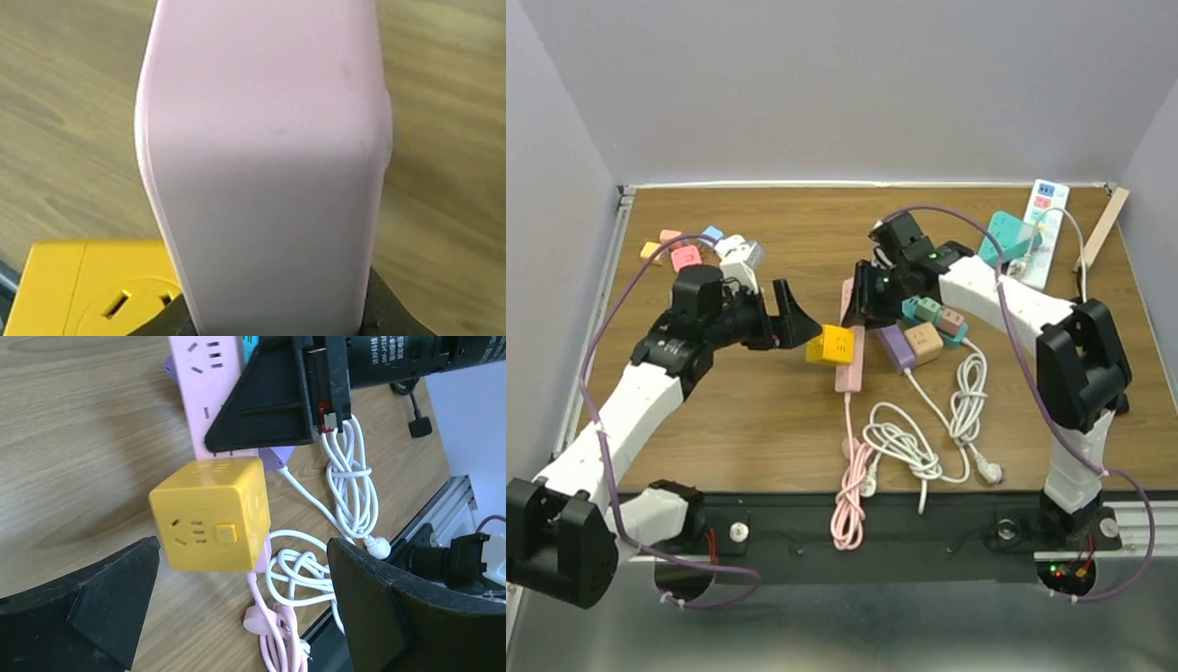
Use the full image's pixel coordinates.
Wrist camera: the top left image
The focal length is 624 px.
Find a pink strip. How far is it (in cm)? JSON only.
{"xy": [264, 178], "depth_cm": 7.5}
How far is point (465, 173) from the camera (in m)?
0.222
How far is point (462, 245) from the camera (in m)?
0.237
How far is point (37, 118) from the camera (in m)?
0.371
